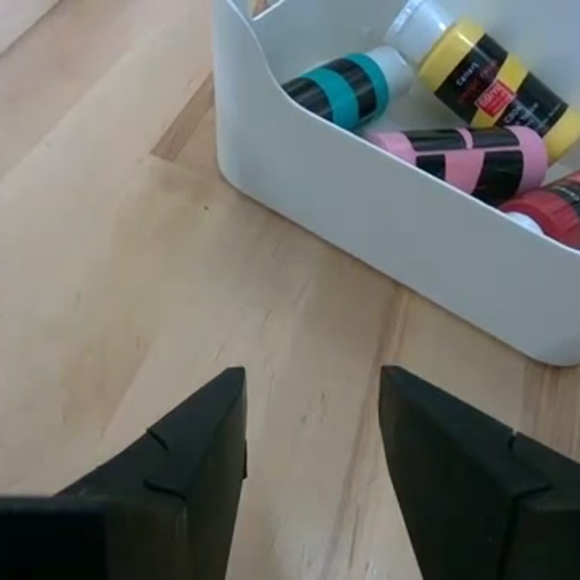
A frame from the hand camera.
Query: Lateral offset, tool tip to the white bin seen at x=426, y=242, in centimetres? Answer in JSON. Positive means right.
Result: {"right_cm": 4}
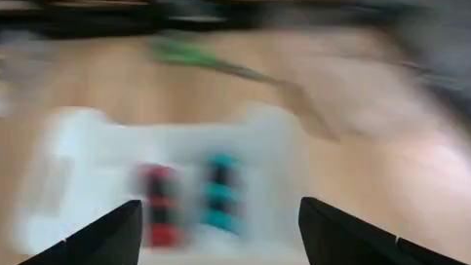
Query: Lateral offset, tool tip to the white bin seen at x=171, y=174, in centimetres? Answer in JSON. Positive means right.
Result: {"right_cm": -4}
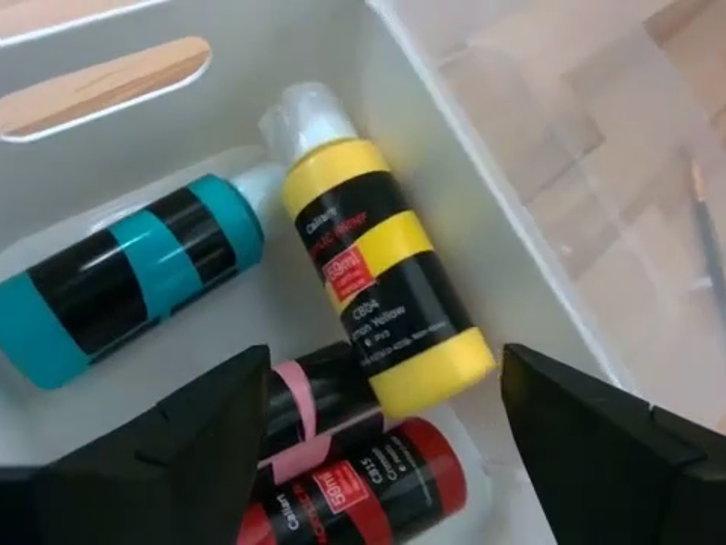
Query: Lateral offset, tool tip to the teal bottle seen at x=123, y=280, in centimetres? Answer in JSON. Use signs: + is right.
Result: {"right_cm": -7}
